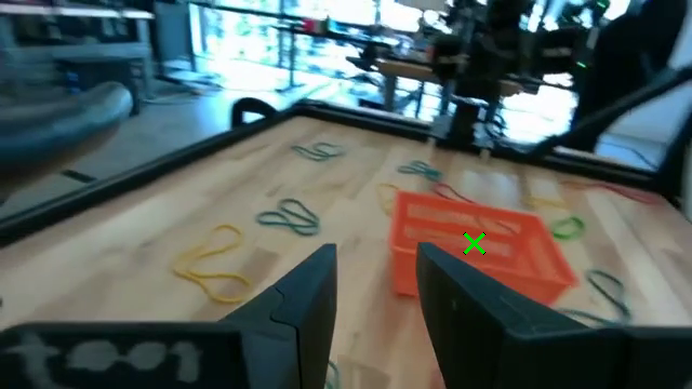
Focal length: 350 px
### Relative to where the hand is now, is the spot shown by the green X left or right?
right

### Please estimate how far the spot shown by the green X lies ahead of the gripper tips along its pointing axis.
25 centimetres

